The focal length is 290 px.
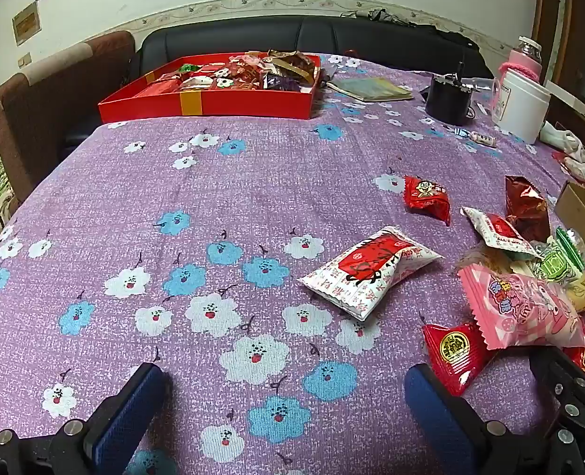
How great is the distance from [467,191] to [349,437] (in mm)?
207

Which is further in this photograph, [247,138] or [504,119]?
[504,119]

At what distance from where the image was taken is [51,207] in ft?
0.585

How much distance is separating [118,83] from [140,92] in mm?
1169

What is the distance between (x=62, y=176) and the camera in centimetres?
21.0

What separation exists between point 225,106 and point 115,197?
0.516ft

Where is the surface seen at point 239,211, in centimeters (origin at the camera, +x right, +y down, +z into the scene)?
(-3.2, -1.6, 17.5)

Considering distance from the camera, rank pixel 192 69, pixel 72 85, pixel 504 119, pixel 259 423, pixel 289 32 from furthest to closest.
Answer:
pixel 289 32 > pixel 72 85 > pixel 192 69 > pixel 504 119 > pixel 259 423

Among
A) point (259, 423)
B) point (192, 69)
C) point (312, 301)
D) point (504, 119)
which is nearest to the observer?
point (259, 423)

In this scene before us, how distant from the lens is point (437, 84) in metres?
0.305

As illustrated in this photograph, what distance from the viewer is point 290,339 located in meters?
0.117

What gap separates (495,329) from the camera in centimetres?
8.5

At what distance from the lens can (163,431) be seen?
85 millimetres

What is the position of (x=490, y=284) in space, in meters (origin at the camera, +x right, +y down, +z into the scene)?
(0.080, 0.016, 0.096)

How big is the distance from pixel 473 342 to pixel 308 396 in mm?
74

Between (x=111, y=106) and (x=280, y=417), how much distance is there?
0.369 metres

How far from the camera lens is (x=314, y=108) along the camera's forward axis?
12.29 inches

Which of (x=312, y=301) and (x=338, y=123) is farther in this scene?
(x=338, y=123)

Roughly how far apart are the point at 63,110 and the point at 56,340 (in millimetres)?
1264

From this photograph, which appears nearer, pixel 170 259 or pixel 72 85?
pixel 170 259

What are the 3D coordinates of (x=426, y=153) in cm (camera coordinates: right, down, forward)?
(12.3, -8.2, 24.2)

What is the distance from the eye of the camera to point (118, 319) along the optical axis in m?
0.117

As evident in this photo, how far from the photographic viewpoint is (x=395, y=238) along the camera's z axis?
0.145 meters
